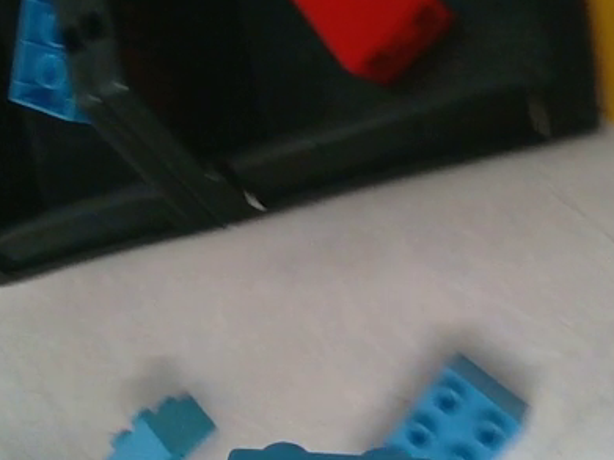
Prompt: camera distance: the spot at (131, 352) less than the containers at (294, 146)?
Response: no

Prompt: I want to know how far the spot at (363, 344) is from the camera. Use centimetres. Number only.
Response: 22.8

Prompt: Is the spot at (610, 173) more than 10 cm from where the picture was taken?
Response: yes

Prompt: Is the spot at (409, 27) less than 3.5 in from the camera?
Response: no

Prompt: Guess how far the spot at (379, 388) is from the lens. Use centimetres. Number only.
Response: 22.6

